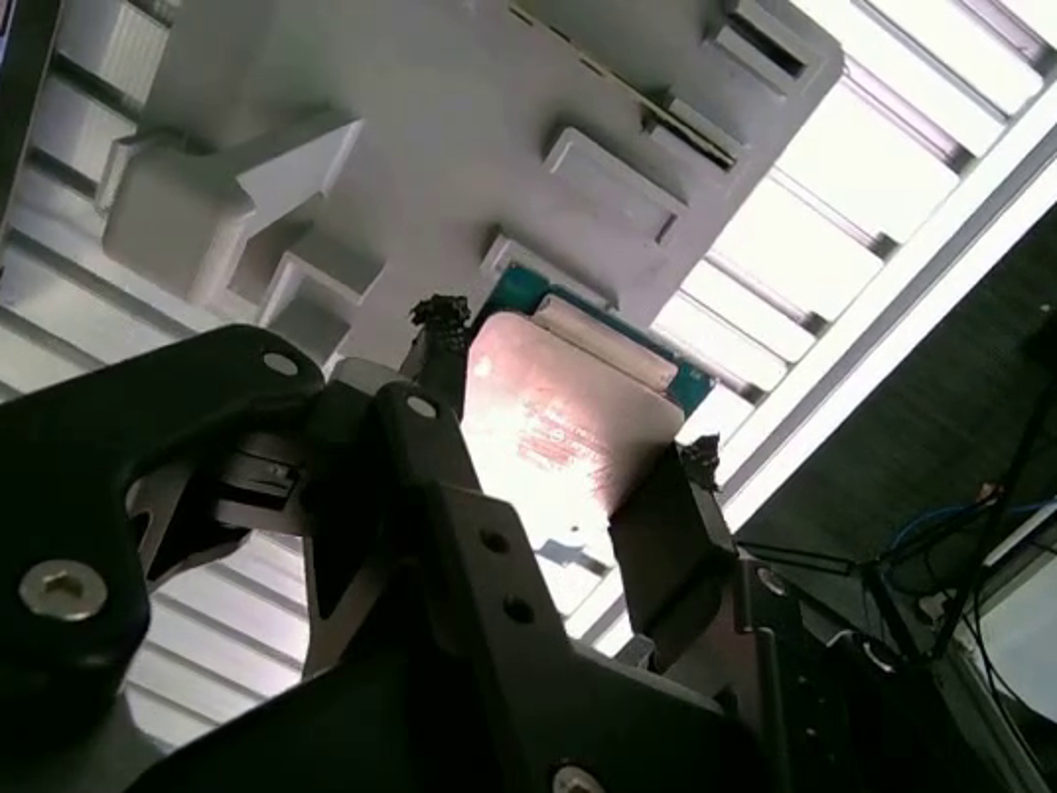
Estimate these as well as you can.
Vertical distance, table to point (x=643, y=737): 26.8cm
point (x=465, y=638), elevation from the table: 26.7cm
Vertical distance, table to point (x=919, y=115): 0.0cm
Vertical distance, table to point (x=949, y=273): 0.0cm
